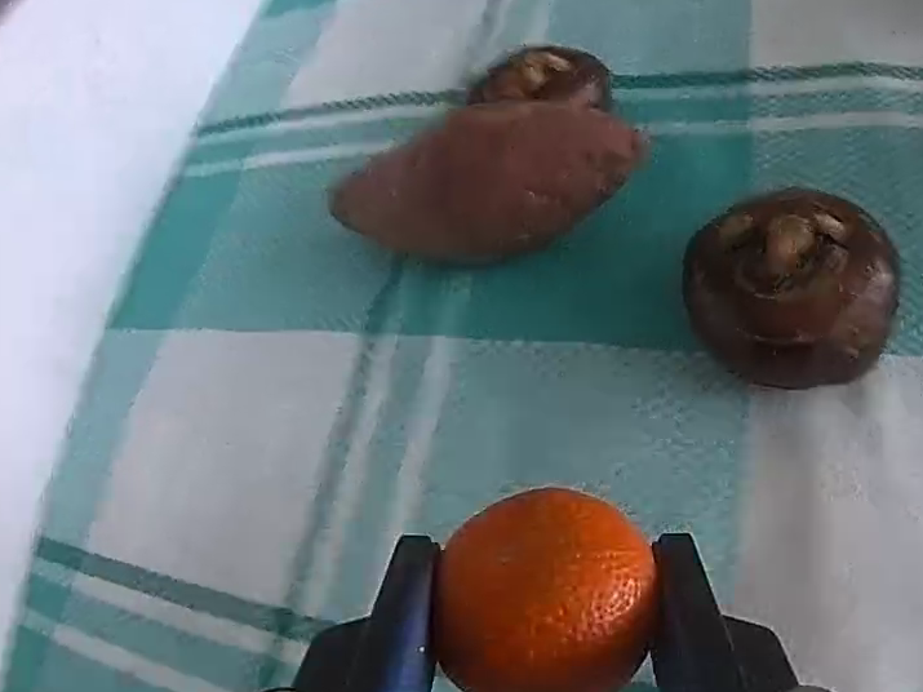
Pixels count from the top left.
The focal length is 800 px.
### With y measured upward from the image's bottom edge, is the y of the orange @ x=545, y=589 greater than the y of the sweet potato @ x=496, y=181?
no

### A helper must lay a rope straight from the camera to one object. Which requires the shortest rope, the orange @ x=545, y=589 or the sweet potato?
the orange

